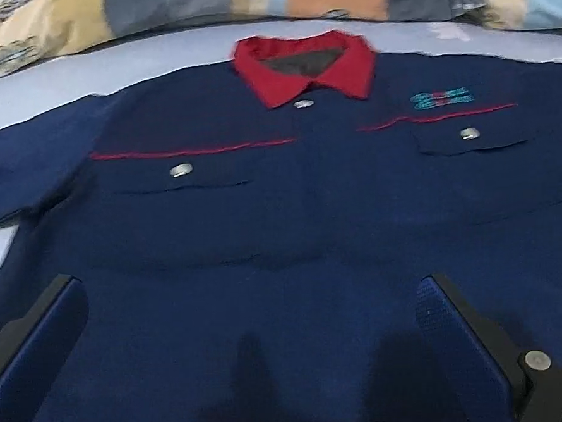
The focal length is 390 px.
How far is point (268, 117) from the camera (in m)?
0.395
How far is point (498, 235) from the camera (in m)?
0.250
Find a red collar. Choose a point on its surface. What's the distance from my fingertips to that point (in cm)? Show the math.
Where the fingertips would meet: pixel (250, 267), depth ≈ 13.1 cm
Red collar: pixel (349, 74), depth ≈ 45.1 cm
Forward = object depth - fingertip depth = 45.1 - 13.1 = 32.0 cm
Right of the fingertips ≈ 11.8 cm
Down from the fingertips ≈ -14.4 cm
Distance = √(forward² + right² + down²) = √(32.0² + 11.8² + (-14.4)²) = 37.0 cm
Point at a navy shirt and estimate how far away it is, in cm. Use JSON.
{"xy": [254, 405], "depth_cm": 18.8}
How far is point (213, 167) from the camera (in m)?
0.342
